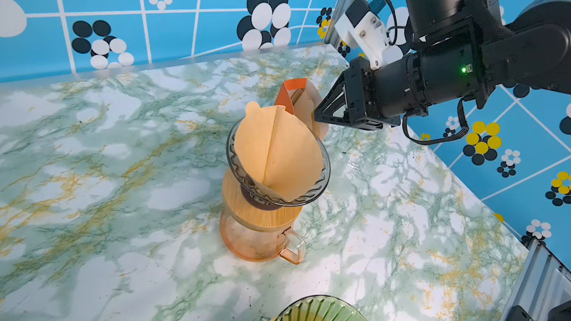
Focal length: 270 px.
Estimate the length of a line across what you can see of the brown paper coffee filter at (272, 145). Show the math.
Actual size ≈ 9.5 cm
Edges: (244, 117), (312, 185)
Size in pixels = √((312 - 244)² + (185 - 117)²) = 96 px
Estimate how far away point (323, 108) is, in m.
0.379
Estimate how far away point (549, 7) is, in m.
0.202
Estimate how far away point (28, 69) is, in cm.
41.7
